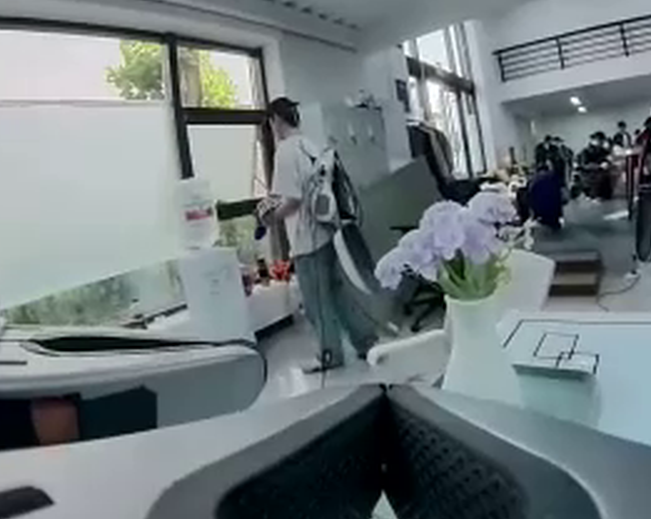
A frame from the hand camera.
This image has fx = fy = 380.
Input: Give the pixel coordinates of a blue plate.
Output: The camera can't see the blue plate from here.
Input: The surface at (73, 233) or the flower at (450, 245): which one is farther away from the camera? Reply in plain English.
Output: Ranking the surface at (73, 233) and the flower at (450, 245) by depth, the farther comes out as the surface at (73, 233).
